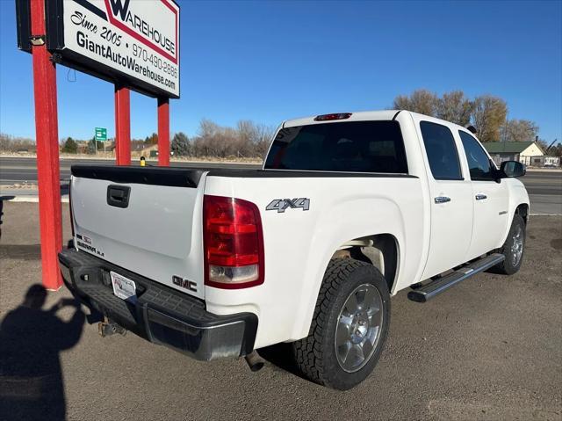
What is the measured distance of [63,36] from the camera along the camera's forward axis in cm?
453

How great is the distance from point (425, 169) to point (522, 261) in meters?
4.26

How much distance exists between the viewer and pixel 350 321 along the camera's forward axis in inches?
113

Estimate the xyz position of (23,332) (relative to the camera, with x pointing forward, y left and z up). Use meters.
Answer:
(3.68, 2.32, -1.10)

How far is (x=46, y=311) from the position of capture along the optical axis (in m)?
4.21

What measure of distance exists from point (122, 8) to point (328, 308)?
533 cm

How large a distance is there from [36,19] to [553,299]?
677cm

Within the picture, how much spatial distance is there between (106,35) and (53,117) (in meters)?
1.44

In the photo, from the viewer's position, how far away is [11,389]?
2.81m

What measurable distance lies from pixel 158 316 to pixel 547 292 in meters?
5.01

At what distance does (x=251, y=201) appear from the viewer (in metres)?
2.11

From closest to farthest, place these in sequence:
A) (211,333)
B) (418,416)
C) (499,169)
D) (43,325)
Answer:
(211,333) → (418,416) → (43,325) → (499,169)

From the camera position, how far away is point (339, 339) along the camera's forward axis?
2764mm

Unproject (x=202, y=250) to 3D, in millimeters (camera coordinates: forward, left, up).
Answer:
(2189, 421, -216)

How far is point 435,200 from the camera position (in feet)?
11.6

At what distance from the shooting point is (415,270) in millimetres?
3473

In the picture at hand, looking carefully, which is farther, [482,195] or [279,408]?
[482,195]

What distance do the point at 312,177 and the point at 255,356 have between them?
3.78 feet

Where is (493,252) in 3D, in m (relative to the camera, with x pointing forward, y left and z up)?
(5.51, -2.87, -0.57)

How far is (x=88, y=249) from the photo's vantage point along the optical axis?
328 cm

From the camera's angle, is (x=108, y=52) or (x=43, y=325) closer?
(x=43, y=325)

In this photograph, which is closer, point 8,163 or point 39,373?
point 39,373

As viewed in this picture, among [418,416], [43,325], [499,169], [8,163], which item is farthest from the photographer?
[8,163]
